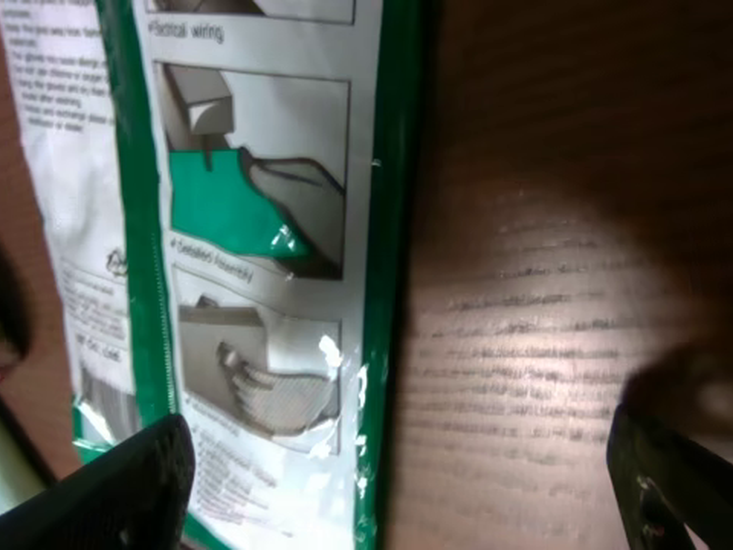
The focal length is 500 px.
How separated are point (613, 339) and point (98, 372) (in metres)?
0.159

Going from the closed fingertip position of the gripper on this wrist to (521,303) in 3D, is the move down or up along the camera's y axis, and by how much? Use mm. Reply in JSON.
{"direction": "up", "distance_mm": 29}

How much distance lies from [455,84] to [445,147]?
12 mm

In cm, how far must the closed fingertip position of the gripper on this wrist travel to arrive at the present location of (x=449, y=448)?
3.1

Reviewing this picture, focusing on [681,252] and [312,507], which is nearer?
[681,252]

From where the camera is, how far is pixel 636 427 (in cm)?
8.7

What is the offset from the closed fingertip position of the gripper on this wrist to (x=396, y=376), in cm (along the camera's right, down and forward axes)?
(0.3, -1.0, 2.6)

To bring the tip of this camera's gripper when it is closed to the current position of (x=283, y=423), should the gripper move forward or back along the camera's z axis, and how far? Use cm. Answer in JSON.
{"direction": "forward", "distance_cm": 2.9}

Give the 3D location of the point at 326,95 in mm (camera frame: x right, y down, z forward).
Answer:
(-7, -34, 93)

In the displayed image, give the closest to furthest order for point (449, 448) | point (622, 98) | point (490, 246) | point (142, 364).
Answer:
point (622, 98) < point (490, 246) < point (449, 448) < point (142, 364)

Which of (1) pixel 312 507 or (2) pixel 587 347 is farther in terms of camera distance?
(1) pixel 312 507

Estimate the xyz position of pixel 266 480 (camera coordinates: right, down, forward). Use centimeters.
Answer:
(-2.7, 5.5, 13.5)

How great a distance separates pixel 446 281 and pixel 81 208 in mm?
109

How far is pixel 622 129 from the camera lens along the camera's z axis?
0.078 metres

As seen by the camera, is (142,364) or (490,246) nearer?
(490,246)

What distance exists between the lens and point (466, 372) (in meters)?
0.110

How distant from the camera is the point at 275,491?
0.442 ft

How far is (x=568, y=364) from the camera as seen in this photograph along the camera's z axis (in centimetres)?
9.6

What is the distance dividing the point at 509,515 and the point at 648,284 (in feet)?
0.219

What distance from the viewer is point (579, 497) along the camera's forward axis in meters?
0.105

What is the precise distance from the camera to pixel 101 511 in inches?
3.07

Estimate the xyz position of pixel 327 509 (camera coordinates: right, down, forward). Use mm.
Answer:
(-10, 62, 131)

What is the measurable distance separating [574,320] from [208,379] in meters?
0.092

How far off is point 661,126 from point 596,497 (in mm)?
76

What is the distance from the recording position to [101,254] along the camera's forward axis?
0.147 meters

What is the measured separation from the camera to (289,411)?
122mm

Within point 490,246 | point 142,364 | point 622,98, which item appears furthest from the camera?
point 142,364
